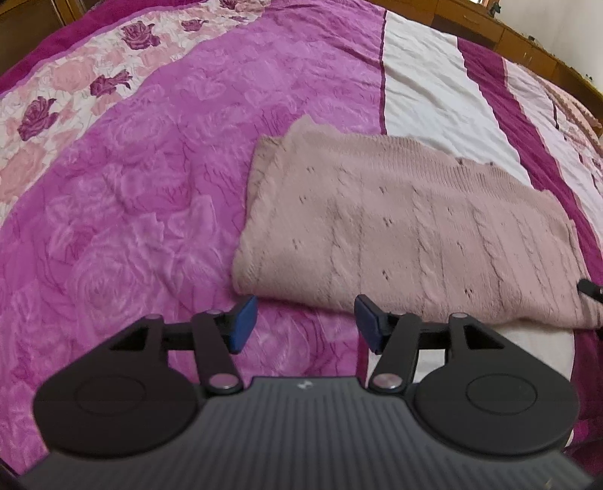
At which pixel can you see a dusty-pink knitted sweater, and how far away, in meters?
(407,234), 0.241 meters

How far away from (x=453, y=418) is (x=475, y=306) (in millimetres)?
197

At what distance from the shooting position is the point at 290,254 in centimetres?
19.9

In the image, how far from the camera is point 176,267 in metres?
0.196

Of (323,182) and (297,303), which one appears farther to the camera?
(323,182)

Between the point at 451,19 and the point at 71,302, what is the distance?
2.623 metres

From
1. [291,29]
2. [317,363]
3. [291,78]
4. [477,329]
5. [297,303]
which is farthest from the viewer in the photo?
[291,29]

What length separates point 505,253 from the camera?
0.247 meters

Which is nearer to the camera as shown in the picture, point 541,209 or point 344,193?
point 344,193

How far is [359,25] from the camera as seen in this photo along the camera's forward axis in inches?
26.87

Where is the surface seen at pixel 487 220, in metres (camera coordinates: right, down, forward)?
(0.215, -0.013, 0.282)

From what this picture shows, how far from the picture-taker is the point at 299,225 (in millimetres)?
220

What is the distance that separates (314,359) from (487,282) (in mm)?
170

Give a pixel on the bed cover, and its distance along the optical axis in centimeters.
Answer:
(132, 225), 21.5 centimeters

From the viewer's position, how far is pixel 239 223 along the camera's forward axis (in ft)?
0.798

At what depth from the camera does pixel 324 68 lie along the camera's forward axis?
19.63 inches

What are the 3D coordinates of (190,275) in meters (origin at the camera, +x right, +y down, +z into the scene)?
(-0.084, 0.032, 0.192)

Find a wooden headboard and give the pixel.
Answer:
(528,49)

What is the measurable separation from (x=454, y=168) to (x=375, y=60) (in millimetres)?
379

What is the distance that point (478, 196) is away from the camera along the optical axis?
12.37 inches
